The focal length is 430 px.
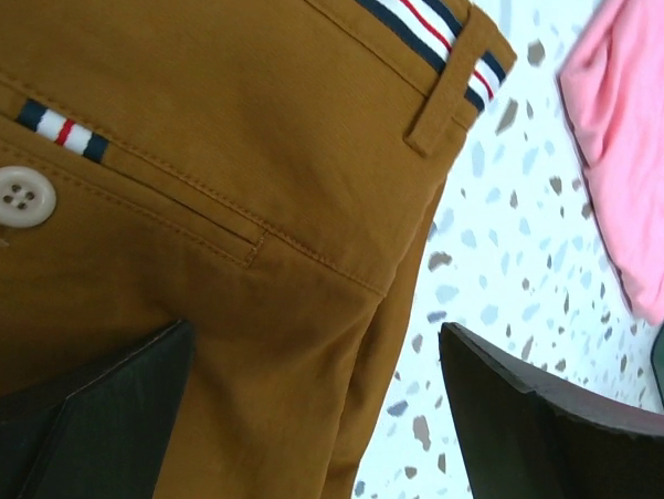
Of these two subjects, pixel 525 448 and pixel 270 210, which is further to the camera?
pixel 270 210

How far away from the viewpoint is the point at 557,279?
0.328 metres

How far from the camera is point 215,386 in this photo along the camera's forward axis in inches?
6.01

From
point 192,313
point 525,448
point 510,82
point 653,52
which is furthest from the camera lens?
point 653,52

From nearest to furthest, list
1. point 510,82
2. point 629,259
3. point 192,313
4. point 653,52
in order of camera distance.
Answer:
point 192,313 < point 510,82 < point 653,52 < point 629,259

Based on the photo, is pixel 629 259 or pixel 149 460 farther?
pixel 629 259

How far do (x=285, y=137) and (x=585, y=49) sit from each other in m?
0.244

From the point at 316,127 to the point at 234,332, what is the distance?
77 millimetres

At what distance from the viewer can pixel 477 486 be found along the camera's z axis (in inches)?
4.27

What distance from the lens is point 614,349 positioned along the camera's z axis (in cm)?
42.6

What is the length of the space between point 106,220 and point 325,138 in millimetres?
75

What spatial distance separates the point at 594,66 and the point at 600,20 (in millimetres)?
36

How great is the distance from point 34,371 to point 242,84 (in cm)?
10.6

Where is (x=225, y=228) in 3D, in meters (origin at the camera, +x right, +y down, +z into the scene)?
(-0.034, -0.007, 0.139)

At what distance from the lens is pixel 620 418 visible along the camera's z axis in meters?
0.068

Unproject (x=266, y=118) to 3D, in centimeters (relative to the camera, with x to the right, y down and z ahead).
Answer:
(-2.2, -4.4, 14.5)

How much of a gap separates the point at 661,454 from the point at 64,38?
5.98 inches

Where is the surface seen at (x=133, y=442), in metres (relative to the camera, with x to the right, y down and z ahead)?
(-0.049, 0.047, 0.105)

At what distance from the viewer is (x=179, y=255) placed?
133mm

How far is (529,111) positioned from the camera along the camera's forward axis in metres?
0.268

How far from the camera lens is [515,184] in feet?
0.898

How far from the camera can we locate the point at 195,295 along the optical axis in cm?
14.0

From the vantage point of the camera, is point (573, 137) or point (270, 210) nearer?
point (270, 210)
